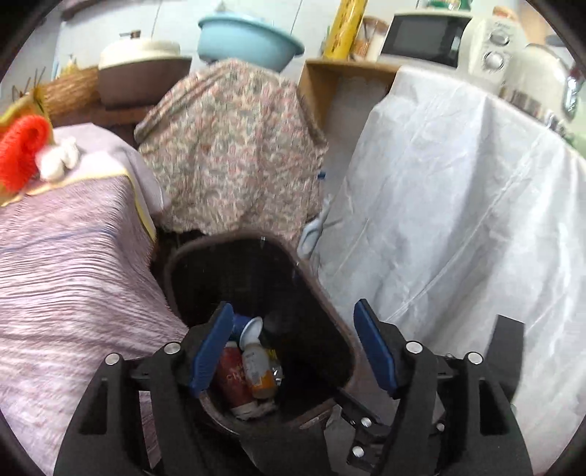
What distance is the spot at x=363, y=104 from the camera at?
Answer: Roughly 71.5cm from the viewpoint.
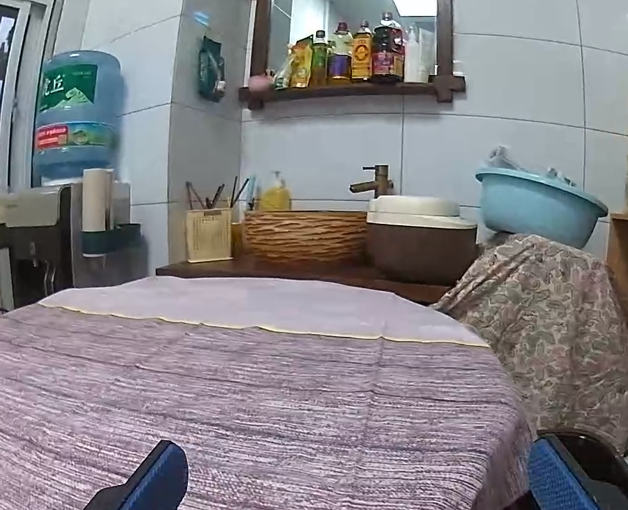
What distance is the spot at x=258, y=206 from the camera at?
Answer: Roughly 144.5cm from the viewpoint.
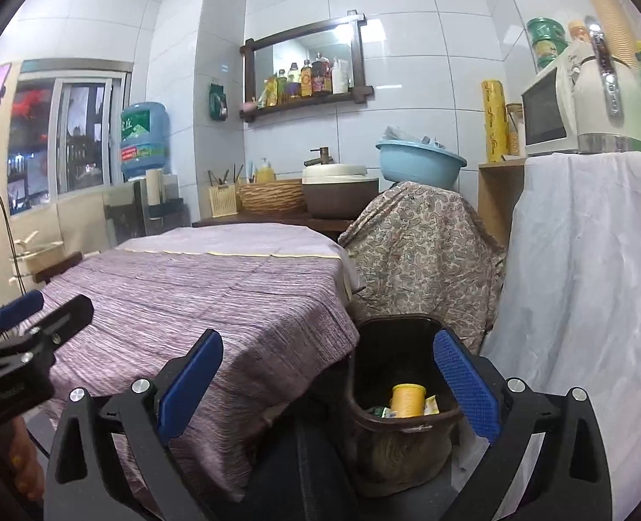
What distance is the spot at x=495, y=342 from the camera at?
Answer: Roughly 48.9cm from the viewpoint.
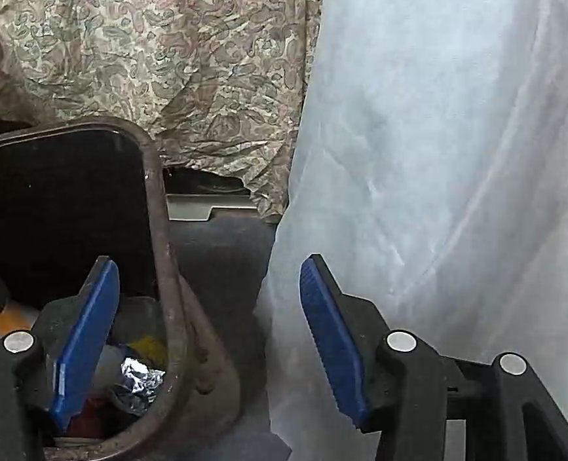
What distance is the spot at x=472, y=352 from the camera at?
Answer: Roughly 15.6cm from the viewpoint.
